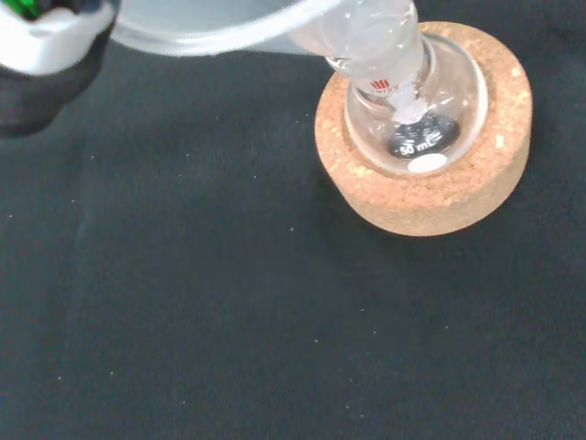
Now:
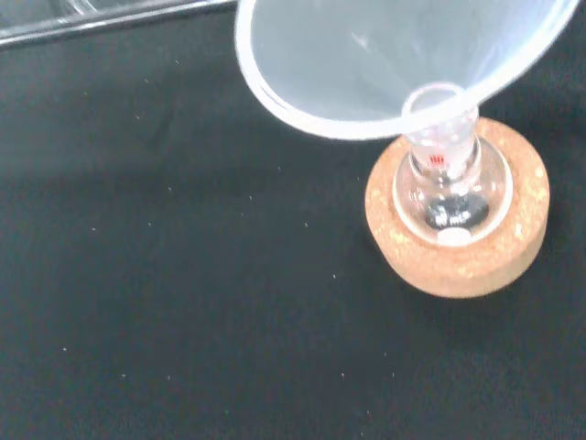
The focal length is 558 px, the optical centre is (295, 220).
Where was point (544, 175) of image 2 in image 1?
[522, 74]
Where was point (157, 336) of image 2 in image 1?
[95, 329]
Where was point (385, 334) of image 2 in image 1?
[358, 288]
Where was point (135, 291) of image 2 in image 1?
[64, 281]
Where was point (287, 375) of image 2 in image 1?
[250, 352]
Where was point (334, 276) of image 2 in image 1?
[293, 229]
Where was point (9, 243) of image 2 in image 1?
out of view
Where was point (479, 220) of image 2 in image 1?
[451, 140]
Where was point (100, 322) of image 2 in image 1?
[27, 321]
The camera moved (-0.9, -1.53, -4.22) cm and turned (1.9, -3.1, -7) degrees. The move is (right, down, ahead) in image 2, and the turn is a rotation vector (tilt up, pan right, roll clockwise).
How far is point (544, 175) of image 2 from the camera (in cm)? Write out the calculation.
In image 1: (522, 74)
Lens distortion: small
With the camera's turn undone = (522, 74) rotated by (-1.9, 3.1, 7) degrees = (572, 121)
Shift in y = 121 - 175 = -54 px
Pixels from centre = 121 - 220 = -99 px
Depth = (focal length × move down - pixels from centre × move ahead) / shift = (558 × (-1.53) - (-99) × (-4.22)) / (-54) = (-853.74 - 417.78) / (-54) = -1271.52 / (-54) = 23.5 cm
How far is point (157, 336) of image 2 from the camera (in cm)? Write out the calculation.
In image 1: (95, 329)
Lens distortion: small
With the camera's turn undone = (95, 329) rotated by (-1.9, 3.1, 7) degrees = (115, 323)
Shift in x = 115 - 157 = -42 px
Pixels from centre = 115 - 295 = -180 px
Depth = (focal length × move right - pixels from centre × move ahead) / shift = (558 × (-0.9) - (-180) × (-4.22)) / (-42) = (-502.2 - 759.6) / (-42) = -1261.8 / (-42) = 30.0 cm
